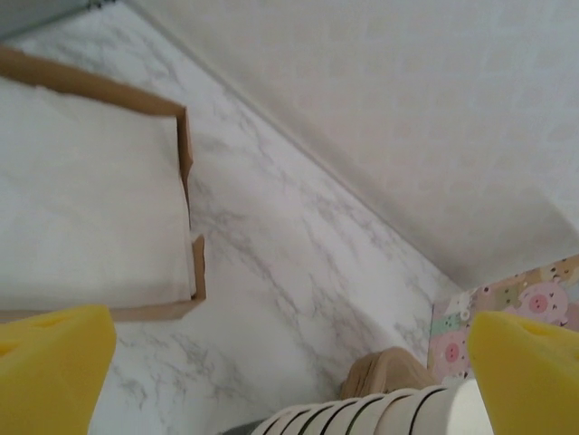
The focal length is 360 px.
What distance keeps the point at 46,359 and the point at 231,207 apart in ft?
1.150

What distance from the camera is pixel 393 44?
433mm

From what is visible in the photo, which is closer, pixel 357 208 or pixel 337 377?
pixel 337 377

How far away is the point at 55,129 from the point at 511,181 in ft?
1.833

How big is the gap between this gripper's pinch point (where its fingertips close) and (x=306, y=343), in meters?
0.320

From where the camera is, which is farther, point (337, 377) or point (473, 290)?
point (473, 290)

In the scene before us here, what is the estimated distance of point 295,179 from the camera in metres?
0.511

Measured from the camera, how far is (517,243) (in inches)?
22.55

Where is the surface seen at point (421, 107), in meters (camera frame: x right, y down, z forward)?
(0.179, -0.146, 0.474)

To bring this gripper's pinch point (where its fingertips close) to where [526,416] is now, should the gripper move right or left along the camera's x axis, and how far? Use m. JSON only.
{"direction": "right", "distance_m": 0.049}

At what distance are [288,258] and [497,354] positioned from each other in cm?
35.6

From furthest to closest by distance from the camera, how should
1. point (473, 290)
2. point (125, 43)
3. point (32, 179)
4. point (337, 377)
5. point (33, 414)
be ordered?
point (473, 290)
point (125, 43)
point (337, 377)
point (32, 179)
point (33, 414)

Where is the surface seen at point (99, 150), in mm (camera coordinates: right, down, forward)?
(-170, -58, 317)

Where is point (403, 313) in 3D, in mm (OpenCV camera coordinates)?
(168, 142, 518)

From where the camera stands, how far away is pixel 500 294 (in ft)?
1.563

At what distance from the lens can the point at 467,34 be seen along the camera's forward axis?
40.1 cm

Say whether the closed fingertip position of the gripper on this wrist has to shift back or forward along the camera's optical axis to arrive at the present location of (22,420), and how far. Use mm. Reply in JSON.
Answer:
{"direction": "back", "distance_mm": 30}

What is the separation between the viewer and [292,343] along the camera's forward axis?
38.3cm

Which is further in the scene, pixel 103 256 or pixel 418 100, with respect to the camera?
pixel 418 100

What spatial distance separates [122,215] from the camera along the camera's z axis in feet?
0.990

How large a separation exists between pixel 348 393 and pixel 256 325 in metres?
0.111

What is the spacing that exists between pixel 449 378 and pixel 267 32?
51.4 cm

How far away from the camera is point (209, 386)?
0.313m

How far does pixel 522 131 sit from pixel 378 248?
0.248 meters

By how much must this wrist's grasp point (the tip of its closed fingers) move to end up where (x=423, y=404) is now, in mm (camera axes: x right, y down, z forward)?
(57, 51, 55)

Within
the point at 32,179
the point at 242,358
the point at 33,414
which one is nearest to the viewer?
the point at 33,414

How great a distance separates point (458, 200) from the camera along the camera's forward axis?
1.819ft
